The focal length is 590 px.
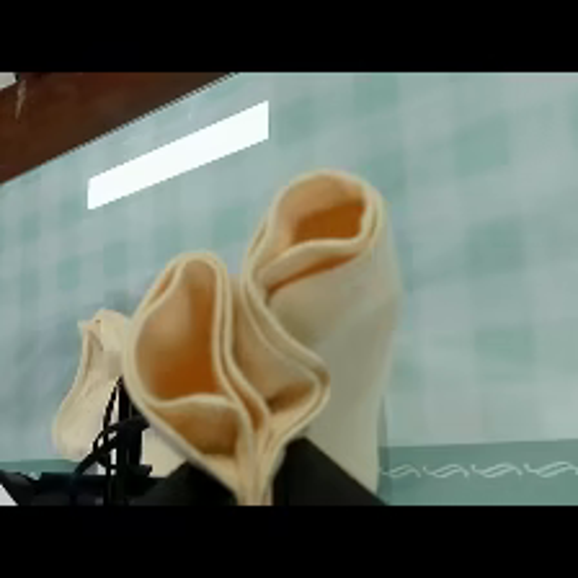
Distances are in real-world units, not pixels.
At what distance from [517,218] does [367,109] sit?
157 millimetres

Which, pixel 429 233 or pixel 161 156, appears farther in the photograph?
pixel 161 156

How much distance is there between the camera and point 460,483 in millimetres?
409

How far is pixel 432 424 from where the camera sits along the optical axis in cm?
42.4

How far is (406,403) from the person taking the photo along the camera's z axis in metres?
0.437

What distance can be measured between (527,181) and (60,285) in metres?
0.503

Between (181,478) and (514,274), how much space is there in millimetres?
333

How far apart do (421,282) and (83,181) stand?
0.427 m

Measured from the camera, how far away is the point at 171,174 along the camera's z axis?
1.990ft

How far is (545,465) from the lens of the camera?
37.9cm

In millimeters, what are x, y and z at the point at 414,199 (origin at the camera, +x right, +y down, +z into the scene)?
(124, -92, 451)

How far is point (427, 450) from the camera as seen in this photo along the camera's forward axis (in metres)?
0.425

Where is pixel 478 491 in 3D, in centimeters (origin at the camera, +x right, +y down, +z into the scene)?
(15.4, 11.5, 40.1)

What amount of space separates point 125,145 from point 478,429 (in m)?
0.468

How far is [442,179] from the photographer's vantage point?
1.441ft

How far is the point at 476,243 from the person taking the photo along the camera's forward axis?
419mm

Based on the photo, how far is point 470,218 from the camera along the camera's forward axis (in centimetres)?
42.4

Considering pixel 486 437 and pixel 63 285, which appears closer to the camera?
pixel 486 437

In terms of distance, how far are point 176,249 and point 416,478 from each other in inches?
12.35

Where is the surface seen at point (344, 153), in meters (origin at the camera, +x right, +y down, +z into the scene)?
(0.078, -0.139, 0.492)

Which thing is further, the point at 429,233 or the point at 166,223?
the point at 166,223
